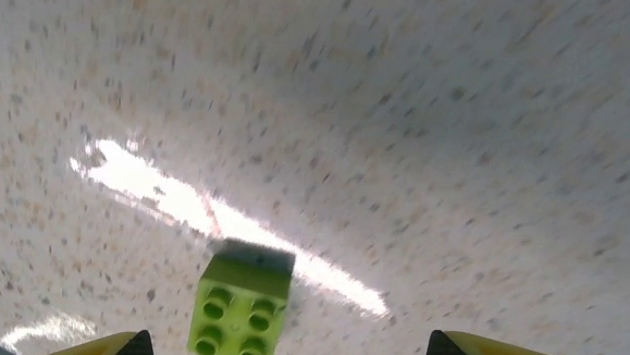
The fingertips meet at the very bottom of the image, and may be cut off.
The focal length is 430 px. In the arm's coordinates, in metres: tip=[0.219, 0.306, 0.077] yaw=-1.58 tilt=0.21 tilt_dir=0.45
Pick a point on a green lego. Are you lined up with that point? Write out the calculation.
Green lego: pixel (242, 311)
Going straight down, the gripper lands at: (305, 238)
Gap right in the picture: about -0.022 m
Gap up in the picture: about -0.020 m
Picture right, in the arm's axes = (cos(yaw), sin(yaw)) = (cos(-1.58), sin(-1.58)) = (-0.009, -1.000)
Picture up, in the arm's axes = (-sin(yaw), cos(yaw)) = (1.000, -0.009)
Move = gap right * picture right + gap up * picture up = -0.022 * (-0.009, -1.000) + (-0.020) * (1.000, -0.009) = (-0.020, 0.022) m
Target = tip + move = (0.219, 0.306) + (-0.020, 0.022) = (0.199, 0.328) m
Length of the move = sqrt((-0.020)^2 + 0.022^2) = 0.030 m
Lined up (within 0.02 m)? 0.030 >= 0.02, so no
